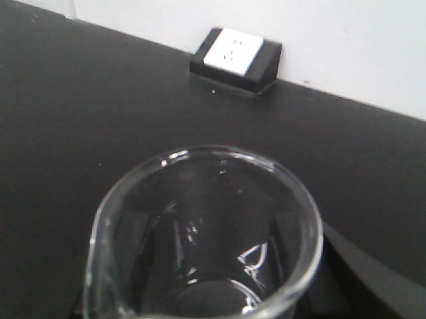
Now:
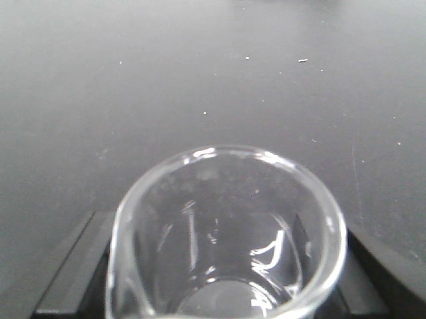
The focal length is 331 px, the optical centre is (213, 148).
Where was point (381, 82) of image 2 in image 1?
hidden
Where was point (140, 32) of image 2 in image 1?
[111, 118]
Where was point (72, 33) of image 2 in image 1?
[59, 116]
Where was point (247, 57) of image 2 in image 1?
hidden
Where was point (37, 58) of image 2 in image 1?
[33, 141]
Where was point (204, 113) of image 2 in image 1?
hidden
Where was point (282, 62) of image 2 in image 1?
hidden
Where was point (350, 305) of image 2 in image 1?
on the gripper
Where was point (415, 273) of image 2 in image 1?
on the gripper
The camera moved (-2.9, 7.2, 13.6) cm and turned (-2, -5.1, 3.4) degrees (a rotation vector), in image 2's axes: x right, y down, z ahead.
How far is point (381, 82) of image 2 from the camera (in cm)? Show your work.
In image 1: hidden, so can't triangulate
Depth by eye ≈ 25.9 cm
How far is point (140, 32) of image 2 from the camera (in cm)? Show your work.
In image 1: (111, 118)
Lens distortion: small
With the camera's turn undone = (111, 118) rotated by (2, 5.1, -3.4) degrees = (140, 112)
Disparity in y = 112 − 32 = 80 px
Pixels from centre = 112 − 148 = -36 px
Depth = (focal length × move down − pixels from centre × move ahead) ÷ disparity = (331 × 7.2 − (-36) × 13.6) ÷ 80 = (2383.2 − (-489.6)) ÷ 80 = 2872.8 ÷ 80 = 35.9 cm
